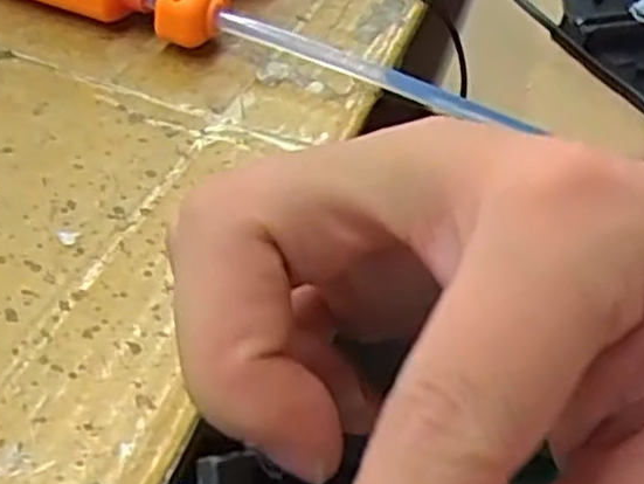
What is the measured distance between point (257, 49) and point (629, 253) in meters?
0.234

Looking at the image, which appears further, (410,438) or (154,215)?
(154,215)

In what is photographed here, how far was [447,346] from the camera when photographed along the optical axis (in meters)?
0.119

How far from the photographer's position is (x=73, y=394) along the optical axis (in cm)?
19.5

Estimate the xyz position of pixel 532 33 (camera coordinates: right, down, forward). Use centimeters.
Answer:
(12.7, -12.6, 51.0)

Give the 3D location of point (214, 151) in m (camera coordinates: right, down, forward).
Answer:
(-0.036, -0.030, 0.278)

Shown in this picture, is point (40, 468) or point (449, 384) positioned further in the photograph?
point (40, 468)

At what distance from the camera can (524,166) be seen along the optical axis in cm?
12.9

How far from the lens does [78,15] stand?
1.085 feet

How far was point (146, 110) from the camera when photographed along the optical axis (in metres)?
0.291

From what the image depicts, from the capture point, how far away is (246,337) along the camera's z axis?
12.2 cm

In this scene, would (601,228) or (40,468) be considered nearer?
(601,228)

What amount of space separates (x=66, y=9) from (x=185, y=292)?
24.7 centimetres

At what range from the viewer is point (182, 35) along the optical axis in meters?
0.319

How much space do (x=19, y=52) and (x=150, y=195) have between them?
0.099 metres

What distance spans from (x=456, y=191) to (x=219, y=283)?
0.041m

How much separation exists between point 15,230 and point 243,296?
133 millimetres

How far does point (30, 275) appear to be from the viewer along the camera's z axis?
22.1 centimetres

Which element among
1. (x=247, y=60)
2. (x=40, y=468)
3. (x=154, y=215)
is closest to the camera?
(x=40, y=468)

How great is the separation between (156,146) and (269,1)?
131 millimetres

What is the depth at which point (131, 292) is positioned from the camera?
22.3 cm

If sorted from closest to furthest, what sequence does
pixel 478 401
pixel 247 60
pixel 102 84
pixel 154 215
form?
1. pixel 478 401
2. pixel 154 215
3. pixel 102 84
4. pixel 247 60

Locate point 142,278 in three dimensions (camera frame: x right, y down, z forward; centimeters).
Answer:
(-4.9, 1.0, 22.8)
